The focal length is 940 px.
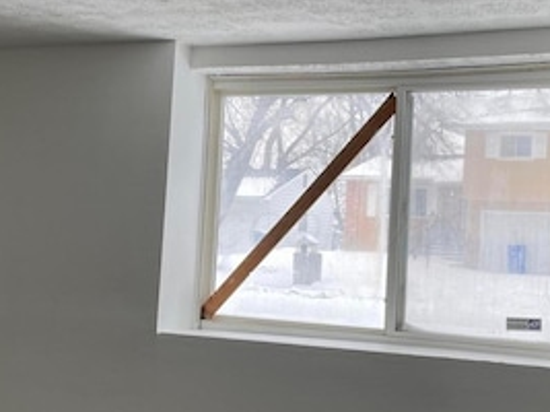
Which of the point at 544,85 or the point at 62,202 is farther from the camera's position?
the point at 62,202

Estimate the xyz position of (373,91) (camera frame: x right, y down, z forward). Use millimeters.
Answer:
(358, -411, 3388)

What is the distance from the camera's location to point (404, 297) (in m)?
3.26

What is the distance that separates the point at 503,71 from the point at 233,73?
1.03m

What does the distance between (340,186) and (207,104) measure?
0.64 meters

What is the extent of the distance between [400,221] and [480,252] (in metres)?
0.31

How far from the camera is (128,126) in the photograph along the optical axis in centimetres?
353

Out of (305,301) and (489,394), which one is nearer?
(489,394)

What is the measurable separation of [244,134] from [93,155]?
0.57 meters

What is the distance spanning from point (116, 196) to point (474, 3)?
5.03 feet

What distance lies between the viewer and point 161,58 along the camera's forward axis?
3.48m

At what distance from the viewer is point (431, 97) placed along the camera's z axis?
3.29 metres

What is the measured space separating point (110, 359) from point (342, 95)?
1.29m

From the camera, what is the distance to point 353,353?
10.0 feet

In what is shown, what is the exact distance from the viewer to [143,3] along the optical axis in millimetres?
2947

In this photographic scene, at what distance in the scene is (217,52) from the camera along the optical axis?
3497 millimetres

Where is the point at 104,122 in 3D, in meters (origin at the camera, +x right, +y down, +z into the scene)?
(-0.63, -0.31, 3.58)

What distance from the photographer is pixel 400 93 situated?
10.9 ft

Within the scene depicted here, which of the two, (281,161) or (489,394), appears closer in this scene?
(489,394)

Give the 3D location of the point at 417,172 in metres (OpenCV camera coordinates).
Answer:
(0.50, -0.12, 3.28)

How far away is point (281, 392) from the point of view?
3.16 meters
